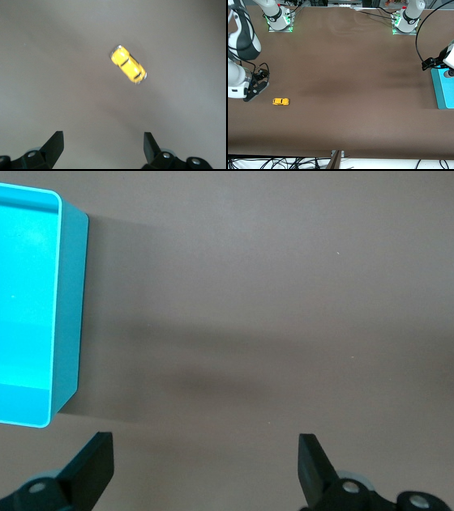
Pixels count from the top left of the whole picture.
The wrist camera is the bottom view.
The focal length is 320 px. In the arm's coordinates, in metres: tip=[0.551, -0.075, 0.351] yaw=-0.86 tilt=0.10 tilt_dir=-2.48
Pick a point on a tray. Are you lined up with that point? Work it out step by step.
Tray: pixel (66, 300)
Going straight down, the gripper lands at: (221, 316)
Error right in the image ≈ -0.220 m
Error up in the image ≈ 0.040 m
Image right, in the arm's axes = (cos(yaw), sin(yaw)) = (cos(-0.86), sin(-0.86)) = (0.652, -0.758)
Image up, in the arm's axes = (-sin(yaw), cos(yaw)) = (0.758, 0.652)
Move = error right × image right + error up × image up = -0.220 × (0.652, -0.758) + 0.040 × (0.758, 0.652) = (-0.113, 0.193) m
Target = tip + move = (0.551, -0.075) + (-0.113, 0.193) = (0.438, 0.118) m
Length of the move = √((-0.113)² + 0.193²) = 0.224 m
Lined up (within 0.02 m)? 0.224 ≥ 0.02, so no
